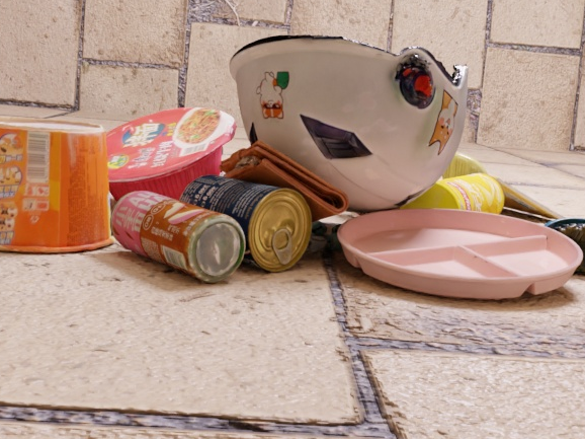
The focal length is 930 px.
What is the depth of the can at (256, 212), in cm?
86.3
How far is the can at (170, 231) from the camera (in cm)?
81.4
